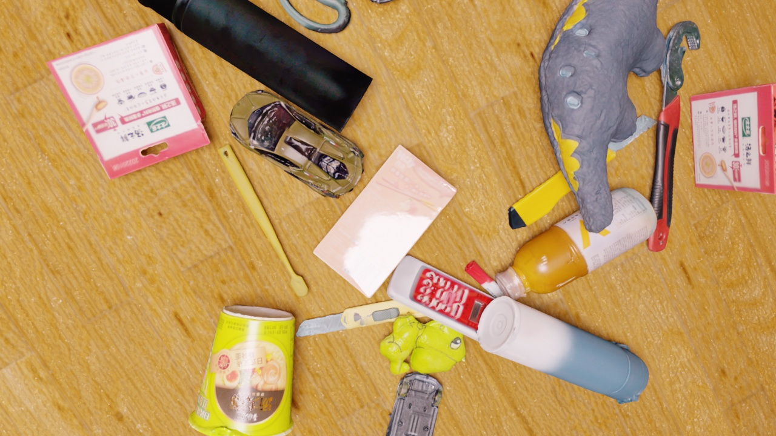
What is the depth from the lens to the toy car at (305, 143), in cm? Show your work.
Edge pixels: (234, 105), (358, 181)
True size across the line of sight ≈ 15.9 cm
Size in pixels = sqrt((358 - 234)^2 + (181 - 105)^2) = 145 px
Focal length ≈ 560 px
Distance = focal length * true size / size in pixels = 560 * 15.9 / 145 = 61.4 cm
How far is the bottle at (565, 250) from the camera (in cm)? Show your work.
Edge pixels: (500, 289), (650, 203)
True size across the line of sight ≈ 19.9 cm
Size in pixels = sqrt((650 - 500)^2 + (289 - 203)^2) = 173 px
Distance = focal length * true size / size in pixels = 560 * 19.9 / 173 = 64.4 cm
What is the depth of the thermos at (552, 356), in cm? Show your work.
Edge pixels: (480, 317), (646, 386)
True size across the line of sight ≈ 20.7 cm
Size in pixels = sqrt((646 - 480)^2 + (386 - 317)^2) = 180 px
Distance = focal length * true size / size in pixels = 560 * 20.7 / 180 = 64.4 cm
